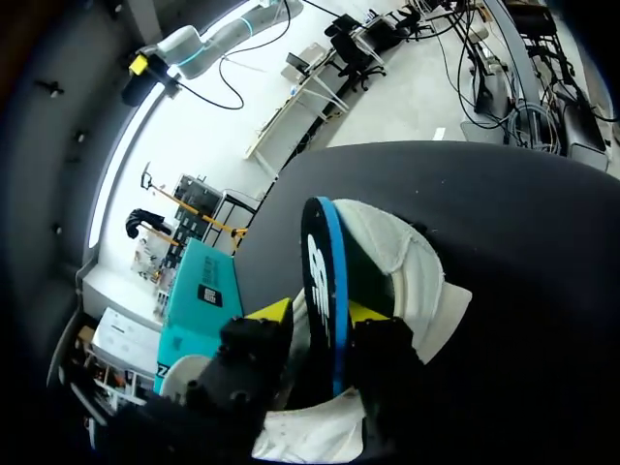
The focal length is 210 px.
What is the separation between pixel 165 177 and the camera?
7.658ft

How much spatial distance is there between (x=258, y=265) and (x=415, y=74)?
2647 millimetres

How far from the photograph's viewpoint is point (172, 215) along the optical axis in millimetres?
2541

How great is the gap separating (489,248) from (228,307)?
43.5 centimetres

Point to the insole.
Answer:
[325, 281]

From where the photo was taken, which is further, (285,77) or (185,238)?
(285,77)

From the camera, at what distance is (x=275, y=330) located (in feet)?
0.27

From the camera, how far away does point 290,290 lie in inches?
11.76

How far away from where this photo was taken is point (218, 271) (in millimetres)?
490

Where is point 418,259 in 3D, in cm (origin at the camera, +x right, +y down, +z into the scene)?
(5.8, 1.7, 10.2)

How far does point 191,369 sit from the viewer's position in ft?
0.27

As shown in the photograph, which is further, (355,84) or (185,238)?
(355,84)

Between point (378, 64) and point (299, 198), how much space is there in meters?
3.63

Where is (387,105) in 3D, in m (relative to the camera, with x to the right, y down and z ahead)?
(0.796, -1.350, 1.845)

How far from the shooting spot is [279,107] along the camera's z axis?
8.949 feet

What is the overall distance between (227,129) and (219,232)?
158.2cm

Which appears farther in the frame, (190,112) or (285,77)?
(285,77)

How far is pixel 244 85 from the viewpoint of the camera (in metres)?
2.39
